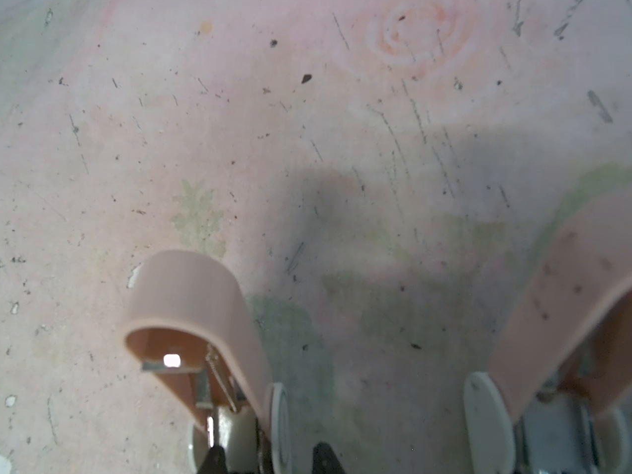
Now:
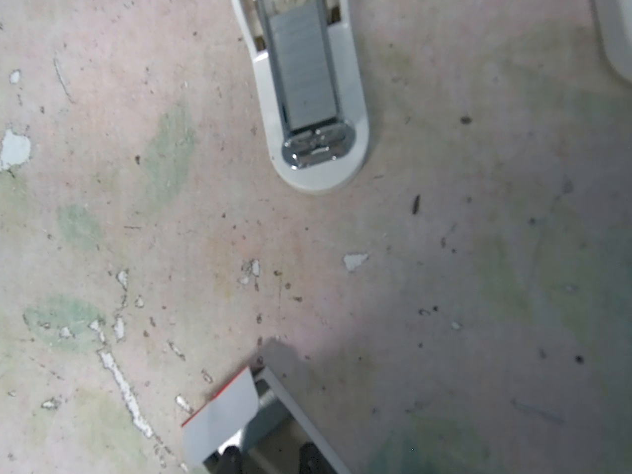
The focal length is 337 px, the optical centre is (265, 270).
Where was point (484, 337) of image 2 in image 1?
out of view
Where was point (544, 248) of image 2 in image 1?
out of view
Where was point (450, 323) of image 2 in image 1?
out of view
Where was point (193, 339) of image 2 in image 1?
out of view
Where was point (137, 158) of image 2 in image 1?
out of view
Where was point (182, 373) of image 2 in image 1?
out of view
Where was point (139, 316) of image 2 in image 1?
out of view
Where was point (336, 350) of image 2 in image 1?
out of view
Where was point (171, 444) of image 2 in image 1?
out of view
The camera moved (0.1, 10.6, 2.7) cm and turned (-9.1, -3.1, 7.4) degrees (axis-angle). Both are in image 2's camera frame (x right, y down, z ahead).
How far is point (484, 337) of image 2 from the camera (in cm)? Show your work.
Same point in image 1: out of view, so can't triangulate
Estimated depth: about 8.9 cm
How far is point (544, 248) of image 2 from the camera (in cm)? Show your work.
Same point in image 1: out of view, so can't triangulate
Estimated depth: about 8.6 cm
